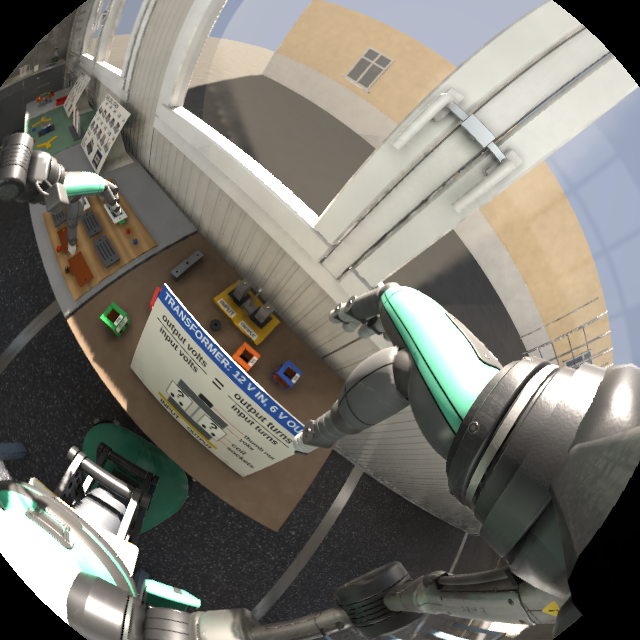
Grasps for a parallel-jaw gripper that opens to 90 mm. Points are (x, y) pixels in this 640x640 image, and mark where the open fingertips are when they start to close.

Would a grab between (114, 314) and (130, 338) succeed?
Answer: No

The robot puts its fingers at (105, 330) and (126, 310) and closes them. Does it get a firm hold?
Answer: Yes

